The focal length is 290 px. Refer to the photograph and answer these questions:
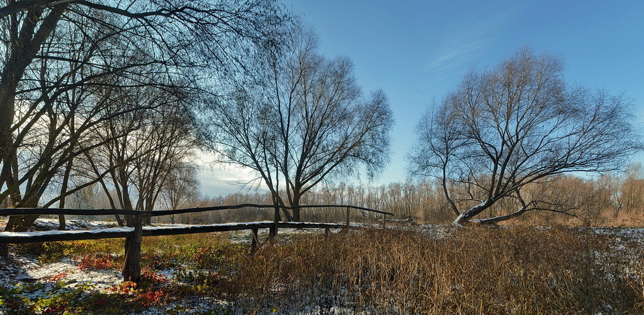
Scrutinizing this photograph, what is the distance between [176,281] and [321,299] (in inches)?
106

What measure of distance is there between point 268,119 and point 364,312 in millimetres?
14387

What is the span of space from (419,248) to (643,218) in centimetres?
2596

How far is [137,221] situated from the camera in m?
5.07

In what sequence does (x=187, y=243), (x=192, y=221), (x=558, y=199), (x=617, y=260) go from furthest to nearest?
(x=192, y=221) > (x=558, y=199) > (x=187, y=243) > (x=617, y=260)

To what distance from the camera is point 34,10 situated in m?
3.66

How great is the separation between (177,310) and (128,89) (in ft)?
16.3

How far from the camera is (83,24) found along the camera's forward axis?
421 cm

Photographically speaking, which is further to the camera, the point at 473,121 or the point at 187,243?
the point at 473,121

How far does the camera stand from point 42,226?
11102 mm

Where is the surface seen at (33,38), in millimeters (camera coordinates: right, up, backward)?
(-4342, 1796, -4352)

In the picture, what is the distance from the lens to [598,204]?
31.9 meters

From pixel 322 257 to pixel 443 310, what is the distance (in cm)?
267

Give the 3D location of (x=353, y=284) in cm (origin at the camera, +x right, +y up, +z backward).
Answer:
(51, -208, -473)

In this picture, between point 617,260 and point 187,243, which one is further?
point 187,243

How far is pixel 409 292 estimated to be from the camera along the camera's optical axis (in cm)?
381

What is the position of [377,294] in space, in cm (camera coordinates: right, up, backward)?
(81, -201, -424)

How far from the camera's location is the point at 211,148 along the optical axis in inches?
535

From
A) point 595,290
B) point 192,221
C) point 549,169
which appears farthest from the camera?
point 192,221

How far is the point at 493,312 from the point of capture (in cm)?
318

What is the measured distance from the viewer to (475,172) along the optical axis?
1852 centimetres

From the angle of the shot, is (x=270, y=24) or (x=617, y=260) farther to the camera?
(x=617, y=260)

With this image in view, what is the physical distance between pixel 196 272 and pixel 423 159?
17224 millimetres
